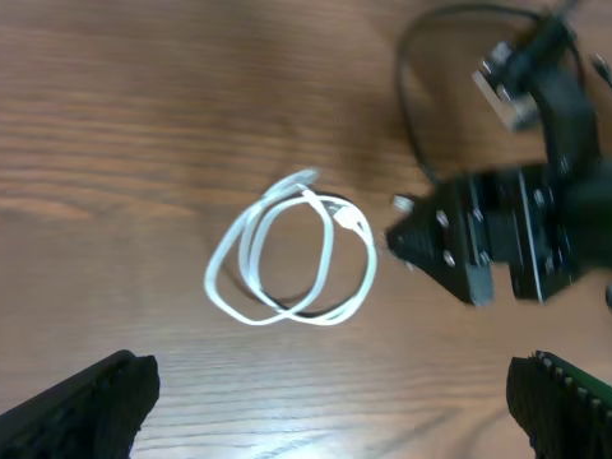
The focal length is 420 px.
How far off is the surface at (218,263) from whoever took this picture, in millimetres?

329

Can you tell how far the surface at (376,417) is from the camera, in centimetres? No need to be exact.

34

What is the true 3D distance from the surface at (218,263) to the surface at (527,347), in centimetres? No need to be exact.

29

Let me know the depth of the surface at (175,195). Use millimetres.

328

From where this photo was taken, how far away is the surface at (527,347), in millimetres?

373

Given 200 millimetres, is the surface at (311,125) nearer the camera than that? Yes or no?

no

